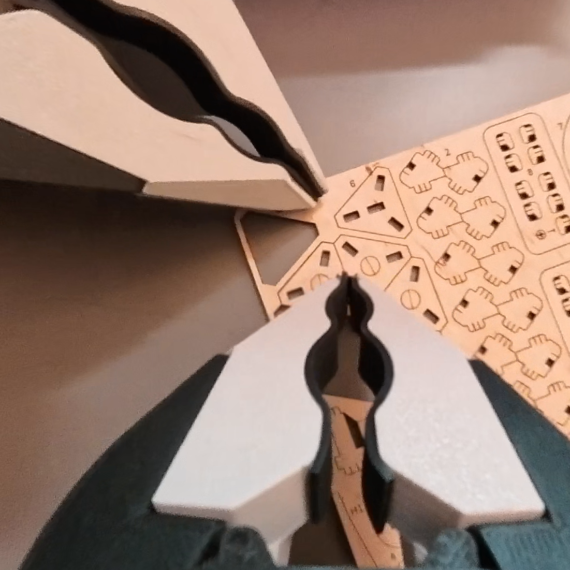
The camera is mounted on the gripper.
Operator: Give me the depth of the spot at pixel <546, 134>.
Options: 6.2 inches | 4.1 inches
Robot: 6.2 inches
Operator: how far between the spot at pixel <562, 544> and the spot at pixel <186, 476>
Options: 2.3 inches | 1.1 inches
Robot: 2.3 inches
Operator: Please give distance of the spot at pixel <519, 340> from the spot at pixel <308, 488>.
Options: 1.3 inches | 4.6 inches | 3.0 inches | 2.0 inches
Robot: 4.6 inches
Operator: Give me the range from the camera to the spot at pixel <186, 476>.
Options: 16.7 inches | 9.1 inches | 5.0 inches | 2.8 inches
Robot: 2.8 inches
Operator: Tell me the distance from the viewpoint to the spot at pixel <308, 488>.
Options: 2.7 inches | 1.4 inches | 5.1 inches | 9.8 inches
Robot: 2.7 inches
